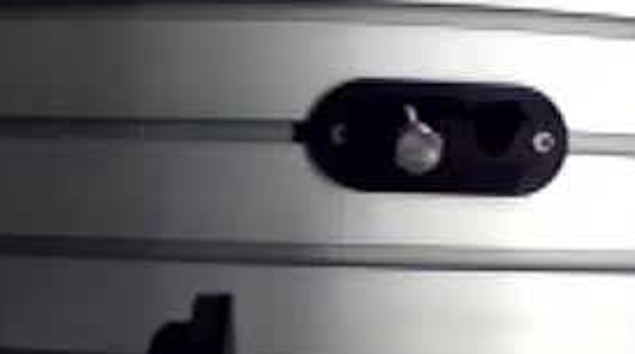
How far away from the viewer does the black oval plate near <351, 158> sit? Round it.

Approximately 35 cm.

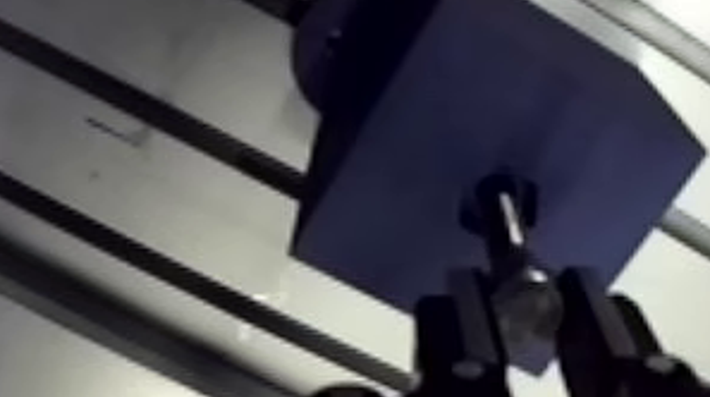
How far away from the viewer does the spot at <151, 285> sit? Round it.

Approximately 31 cm.

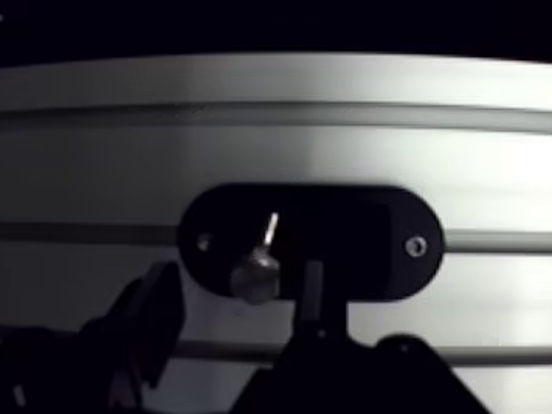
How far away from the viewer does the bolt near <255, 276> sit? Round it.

Approximately 19 cm.

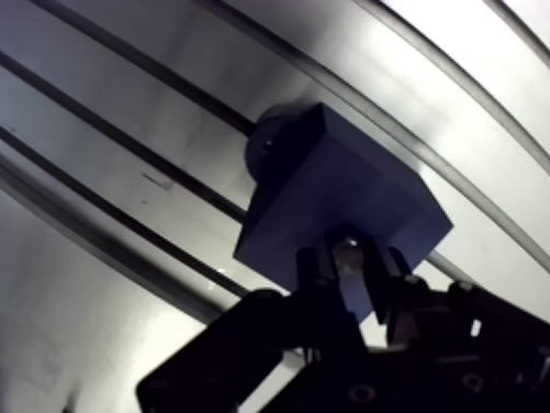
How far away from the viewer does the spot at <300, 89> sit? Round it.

Approximately 23 cm.

